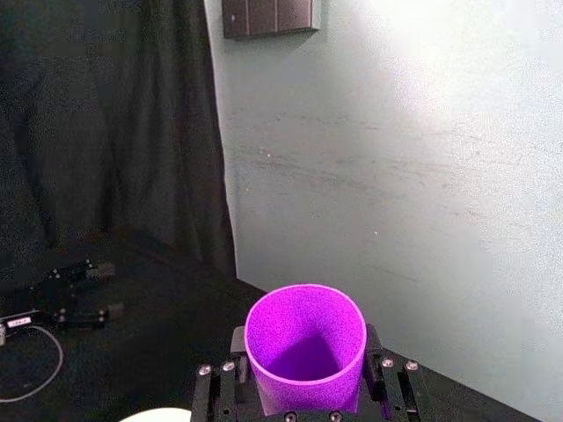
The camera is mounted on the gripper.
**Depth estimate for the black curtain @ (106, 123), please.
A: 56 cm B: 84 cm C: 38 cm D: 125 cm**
B

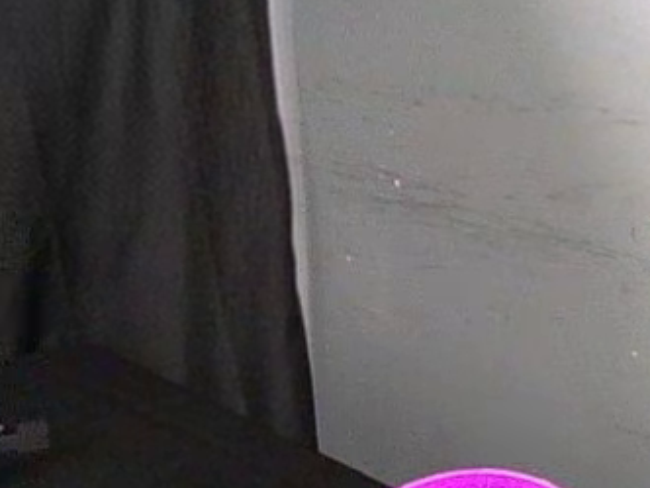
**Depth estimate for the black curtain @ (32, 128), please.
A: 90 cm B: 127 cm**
A

